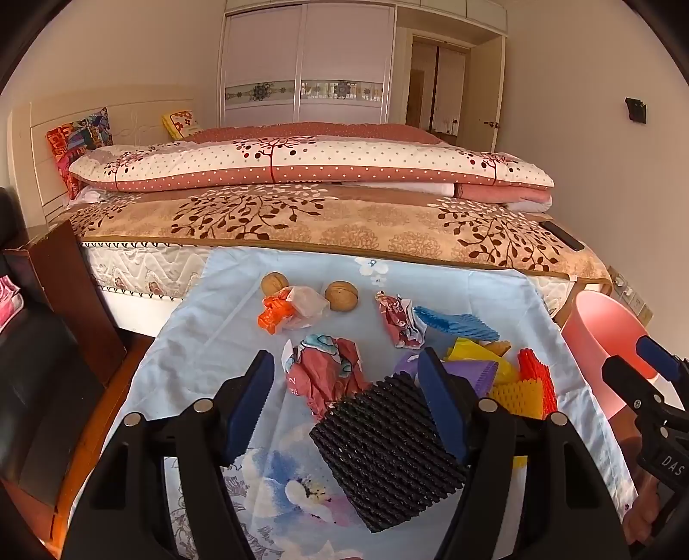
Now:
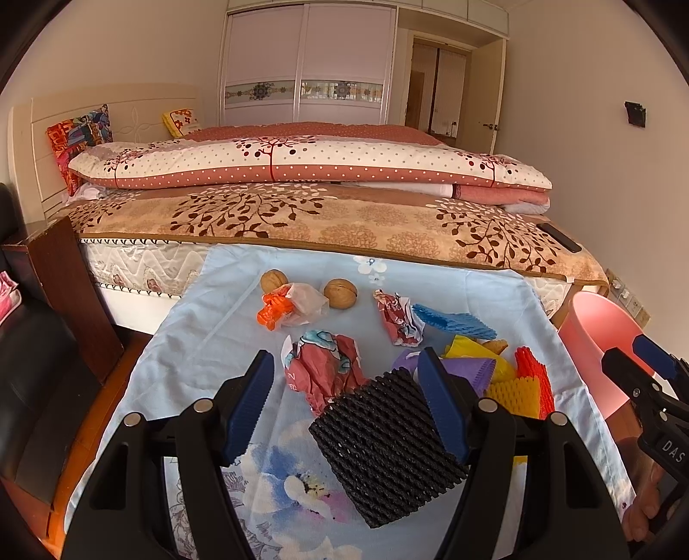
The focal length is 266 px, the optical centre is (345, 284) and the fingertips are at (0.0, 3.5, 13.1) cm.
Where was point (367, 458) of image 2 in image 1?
[368, 463]
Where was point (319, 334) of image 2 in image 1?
[319, 338]
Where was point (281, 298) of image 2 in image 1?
[282, 302]
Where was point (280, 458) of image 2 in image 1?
[282, 462]
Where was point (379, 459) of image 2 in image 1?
[380, 464]
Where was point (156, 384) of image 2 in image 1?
[158, 389]
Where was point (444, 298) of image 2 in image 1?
[446, 299]
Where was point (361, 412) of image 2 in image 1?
[362, 417]
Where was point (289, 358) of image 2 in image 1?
[290, 362]
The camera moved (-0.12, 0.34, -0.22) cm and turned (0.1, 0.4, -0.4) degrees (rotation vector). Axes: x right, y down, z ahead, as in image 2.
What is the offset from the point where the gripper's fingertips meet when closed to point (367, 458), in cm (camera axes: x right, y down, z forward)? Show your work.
In image 1: (368, 463)
Lens distortion: too large to triangulate
Estimated depth: about 14.3 cm
Right of the camera: about 1.4 cm
Down from the camera: about 11.1 cm
Offset = (right, down, depth) - fingertips = (1.4, 11.1, 14.3) - (0.0, 3.5, 13.1) = (1.4, 7.6, 1.2) cm
Would the fingertips close on that exact spot? no
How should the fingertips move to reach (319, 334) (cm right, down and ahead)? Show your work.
In image 1: (319, 338)
Lens distortion: small
Without the rotation = (319, 338) rotated by (-0.1, -0.4, 0.4) degrees = (317, 338)
Parallax in y = 338 - 334 = 4 px, too small to triangulate
Estimated depth: about 21.8 cm
Right of the camera = (x - centre x) * depth / focal length = (319 - 345) * 21.8 / 266 = -2.1 cm
Down from the camera = (y - centre y) * depth / focal length = (334 - 284) * 21.8 / 266 = 4.1 cm
Offset = (right, down, depth) - fingertips = (-2.1, 4.1, 21.8) - (0.0, 3.5, 13.1) = (-2.1, 0.6, 8.7) cm
Would the fingertips close on that exact spot? no
